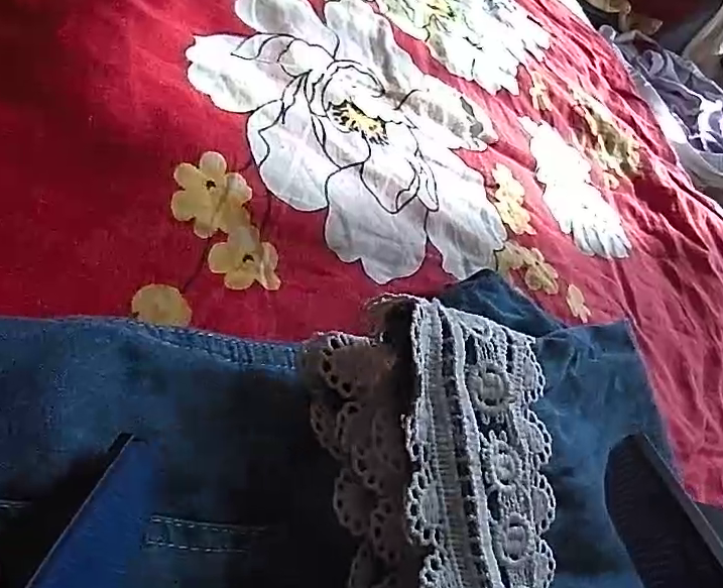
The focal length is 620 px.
> What is the depth value of the spot at pixel (219,556) in m?
0.121
> dist the spot at pixel (225,358) to the spot at pixel (518,273) in m?
0.169
> The spot at pixel (225,358) and the spot at pixel (518,273): which is further from the camera?
spot at pixel (518,273)
> Need the camera-distance difference: the spot at pixel (493,84) minus the spot at pixel (240,138). (in m)
0.171
